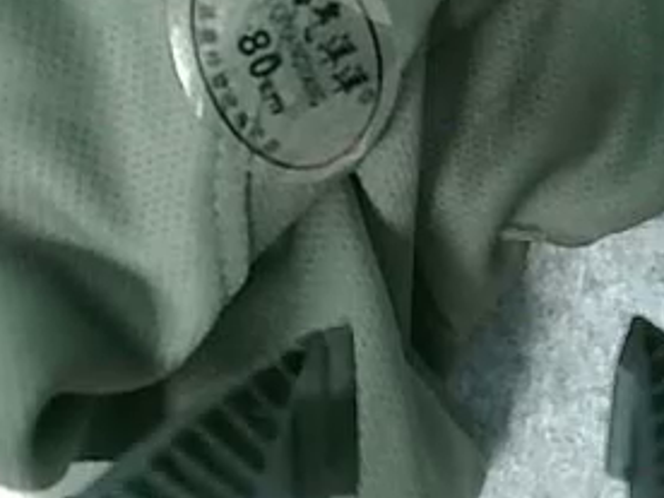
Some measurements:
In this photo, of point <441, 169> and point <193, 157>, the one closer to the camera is point <193, 157>.
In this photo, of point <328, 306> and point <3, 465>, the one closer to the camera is point <3, 465>.
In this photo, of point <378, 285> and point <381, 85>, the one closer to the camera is point <381, 85>.
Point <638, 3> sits 15.5 cm from the camera.
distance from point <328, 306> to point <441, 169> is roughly 2.8 cm
